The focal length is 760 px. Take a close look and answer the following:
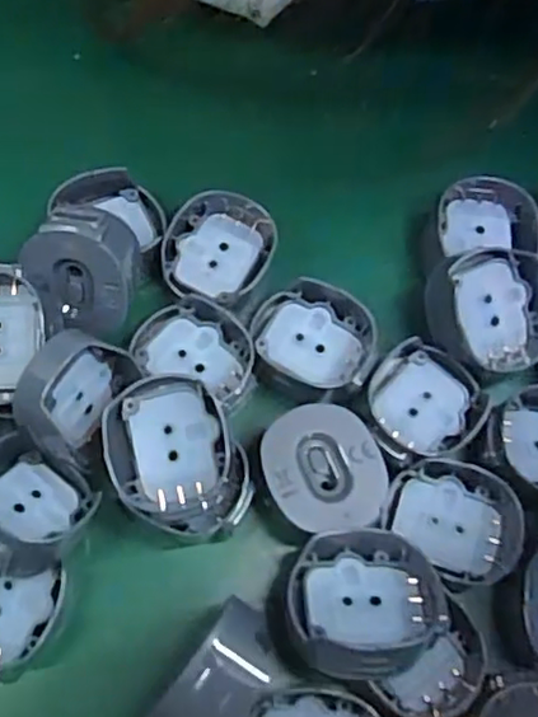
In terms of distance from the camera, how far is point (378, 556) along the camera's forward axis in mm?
153

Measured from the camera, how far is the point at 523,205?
19.0cm

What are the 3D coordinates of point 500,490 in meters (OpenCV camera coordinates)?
(0.048, 0.028, 0.164)

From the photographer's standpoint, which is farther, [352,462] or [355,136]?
[355,136]

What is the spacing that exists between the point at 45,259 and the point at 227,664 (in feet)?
0.295

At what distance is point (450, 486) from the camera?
16.7cm

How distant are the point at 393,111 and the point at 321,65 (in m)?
0.024

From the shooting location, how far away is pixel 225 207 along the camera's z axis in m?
0.185

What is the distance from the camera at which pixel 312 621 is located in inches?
5.63

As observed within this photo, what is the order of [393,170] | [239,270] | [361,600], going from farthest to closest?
1. [393,170]
2. [239,270]
3. [361,600]

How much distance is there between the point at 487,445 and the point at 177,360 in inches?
2.75

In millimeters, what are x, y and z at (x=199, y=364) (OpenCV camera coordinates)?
(-16, 1, 171)

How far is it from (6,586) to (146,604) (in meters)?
0.031

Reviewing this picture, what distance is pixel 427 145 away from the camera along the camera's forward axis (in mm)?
204

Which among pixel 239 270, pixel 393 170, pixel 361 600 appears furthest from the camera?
pixel 393 170

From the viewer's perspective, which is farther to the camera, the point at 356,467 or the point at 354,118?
the point at 354,118

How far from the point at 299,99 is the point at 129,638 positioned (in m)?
0.146

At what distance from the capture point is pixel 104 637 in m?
0.158

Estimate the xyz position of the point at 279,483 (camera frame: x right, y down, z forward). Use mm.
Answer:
(2, 26, 156)

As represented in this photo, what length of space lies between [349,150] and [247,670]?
0.449 feet

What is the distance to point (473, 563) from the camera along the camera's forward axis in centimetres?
16.2

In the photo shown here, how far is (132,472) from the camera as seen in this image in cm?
15.2

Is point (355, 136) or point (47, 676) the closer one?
point (47, 676)
